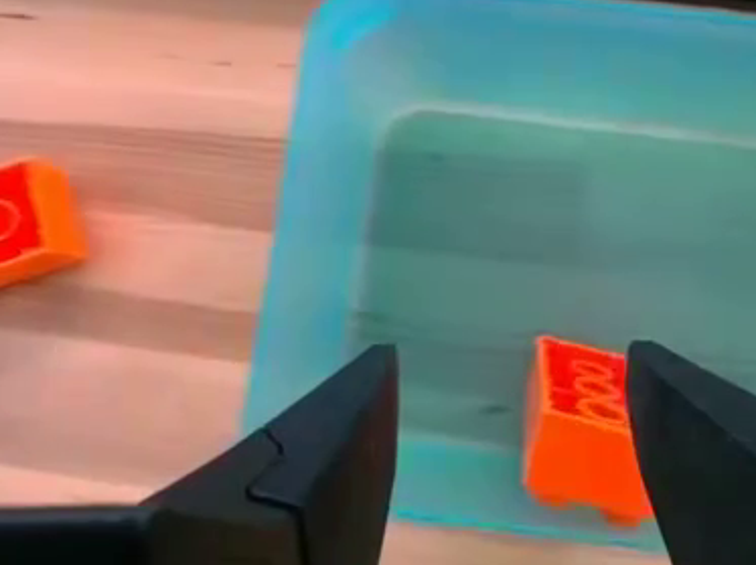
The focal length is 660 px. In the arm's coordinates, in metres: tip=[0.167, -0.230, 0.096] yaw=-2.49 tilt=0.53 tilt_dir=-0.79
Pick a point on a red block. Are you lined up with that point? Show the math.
Red block: pixel (584, 422)
Going straight down, the gripper lands at: (514, 368)
Error right in the picture ~ 0.017 m
Error up in the picture ~ -0.014 m
Picture right, in the arm's axes = (cos(yaw), sin(yaw)) = (cos(-2.49), sin(-2.49)) = (-0.795, -0.606)
Picture up, in the arm's axes = (-sin(yaw), cos(yaw)) = (0.606, -0.795)
Move = error right * picture right + error up * picture up = 0.017 * (-0.795, -0.606) + (-0.014) * (0.606, -0.795) = (-0.022, 0.001) m
Target = tip + move = (0.167, -0.230) + (-0.022, 0.001) = (0.145, -0.229) m
Length of the move = sqrt((-0.022)**2 + 0.001**2) = 0.022 m
Lined up (within 0.02 m)? 0.022 >= 0.02, so no
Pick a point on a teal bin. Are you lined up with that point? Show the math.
Teal bin: pixel (649, 132)
Going straight down, the gripper lands at: (514, 368)
Error right in the picture ~ 0.046 m
Error up in the picture ~ 0.079 m
Picture right, in the arm's axes = (cos(yaw), sin(yaw)) = (cos(-2.49), sin(-2.49)) = (-0.795, -0.606)
Picture up, in the arm's axes = (-sin(yaw), cos(yaw)) = (0.606, -0.795)
Move = error right * picture right + error up * picture up = 0.046 * (-0.795, -0.606) + 0.079 * (0.606, -0.795) = (0.011, -0.091) m
Target = tip + move = (0.167, -0.230) + (0.011, -0.091) = (0.178, -0.321) m
Length of the move = sqrt(0.011**2 + (-0.091)**2) = 0.092 m
Lined up (within 0.02 m)? 0.092 >= 0.02, so no
